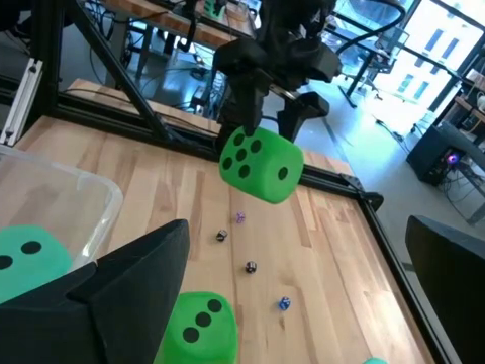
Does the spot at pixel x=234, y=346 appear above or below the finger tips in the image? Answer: The spot at pixel x=234, y=346 appears below the finger tips in the image.
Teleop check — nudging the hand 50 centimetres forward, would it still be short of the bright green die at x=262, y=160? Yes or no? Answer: No
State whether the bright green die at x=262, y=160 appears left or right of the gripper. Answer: From what I can see, left.
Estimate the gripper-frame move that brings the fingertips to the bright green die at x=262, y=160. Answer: Go 2.6 centimetres to the left, 5.7 centimetres down and 27.0 centimetres forward.
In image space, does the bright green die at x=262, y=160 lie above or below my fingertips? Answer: The bright green die at x=262, y=160 appears above the fingertips in the 2D image.
